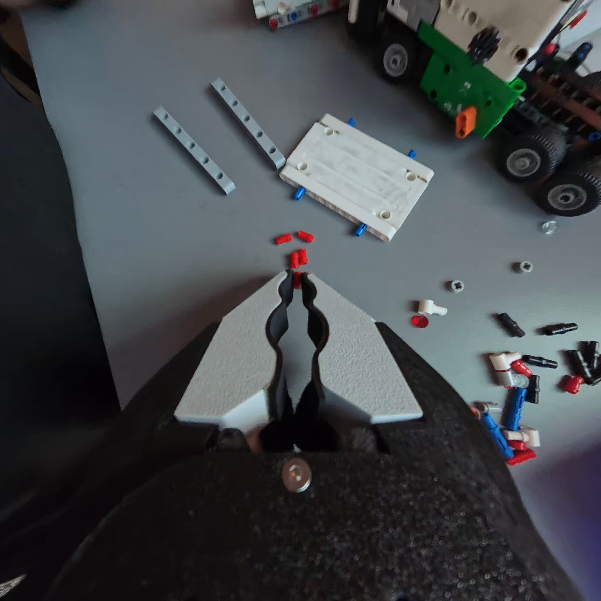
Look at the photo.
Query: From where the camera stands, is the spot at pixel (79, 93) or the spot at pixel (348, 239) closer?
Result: spot at pixel (348, 239)
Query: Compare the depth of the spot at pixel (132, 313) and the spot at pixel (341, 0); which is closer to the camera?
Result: spot at pixel (132, 313)
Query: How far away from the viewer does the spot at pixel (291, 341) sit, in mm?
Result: 158
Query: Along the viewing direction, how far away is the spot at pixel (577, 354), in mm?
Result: 146
